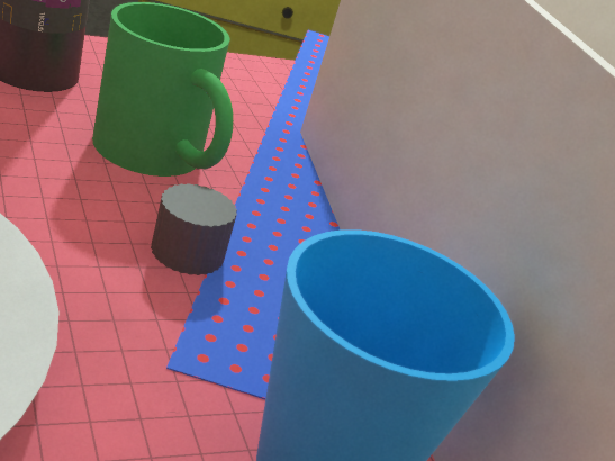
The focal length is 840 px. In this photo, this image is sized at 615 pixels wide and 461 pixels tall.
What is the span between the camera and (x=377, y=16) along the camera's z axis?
0.482 metres

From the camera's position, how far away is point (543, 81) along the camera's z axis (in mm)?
316

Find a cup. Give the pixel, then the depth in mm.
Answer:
[356,400], 263 mm

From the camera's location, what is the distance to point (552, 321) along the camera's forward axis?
0.291 meters

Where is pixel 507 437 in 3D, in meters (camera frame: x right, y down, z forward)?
(0.073, 0.075, 0.306)

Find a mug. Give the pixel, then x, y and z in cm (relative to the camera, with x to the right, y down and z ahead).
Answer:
[162,91], at (-8.0, -7.6, 45.9)

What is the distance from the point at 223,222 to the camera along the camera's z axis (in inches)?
16.04

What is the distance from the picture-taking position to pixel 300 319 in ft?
0.872

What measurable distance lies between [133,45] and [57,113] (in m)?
0.097

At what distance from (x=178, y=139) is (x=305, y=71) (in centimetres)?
24.0

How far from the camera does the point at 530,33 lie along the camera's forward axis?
1.080 feet

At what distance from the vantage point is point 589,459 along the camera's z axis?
0.263 metres

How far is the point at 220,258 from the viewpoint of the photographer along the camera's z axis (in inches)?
16.55

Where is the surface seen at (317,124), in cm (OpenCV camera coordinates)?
(0.6, -7.0, 55.9)
